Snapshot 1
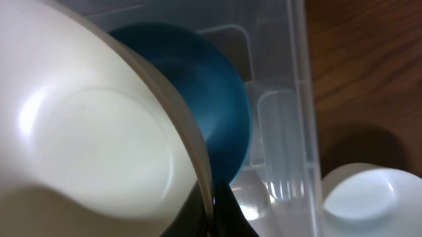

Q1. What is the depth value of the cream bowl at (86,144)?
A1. 13.2cm

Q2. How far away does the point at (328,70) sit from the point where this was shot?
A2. 24.2cm

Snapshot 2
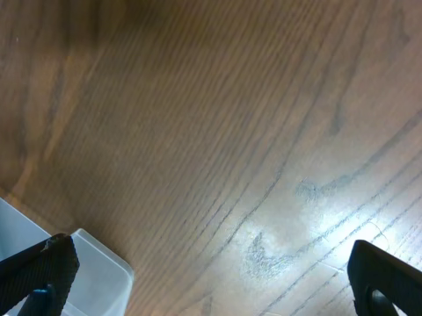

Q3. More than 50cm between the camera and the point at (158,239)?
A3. no

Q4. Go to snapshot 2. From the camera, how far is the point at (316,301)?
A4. 25.0cm

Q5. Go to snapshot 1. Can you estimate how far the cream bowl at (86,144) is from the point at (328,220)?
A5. 28.8cm

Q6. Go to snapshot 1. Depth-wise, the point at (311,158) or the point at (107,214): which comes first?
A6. the point at (107,214)

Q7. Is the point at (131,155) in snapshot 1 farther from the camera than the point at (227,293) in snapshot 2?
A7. no

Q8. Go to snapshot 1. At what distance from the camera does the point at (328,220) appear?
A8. 26.7cm

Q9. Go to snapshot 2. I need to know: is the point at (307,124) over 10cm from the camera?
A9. yes

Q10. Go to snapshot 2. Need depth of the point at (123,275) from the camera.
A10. 24.9cm

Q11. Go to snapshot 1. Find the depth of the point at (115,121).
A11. 12.7cm

